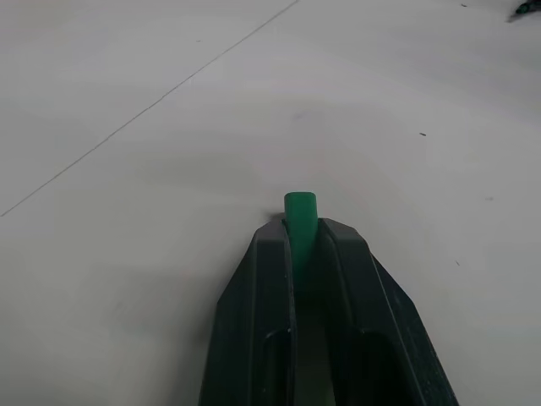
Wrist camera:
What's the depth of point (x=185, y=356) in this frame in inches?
About 3 inches
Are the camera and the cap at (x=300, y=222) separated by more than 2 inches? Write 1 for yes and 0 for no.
1
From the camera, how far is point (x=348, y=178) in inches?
About 5 inches
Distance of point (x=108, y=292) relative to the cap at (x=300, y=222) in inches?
About 2 inches
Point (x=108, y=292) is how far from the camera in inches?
About 4 inches
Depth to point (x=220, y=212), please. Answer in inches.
About 4 inches
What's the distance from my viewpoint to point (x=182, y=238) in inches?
About 4 inches
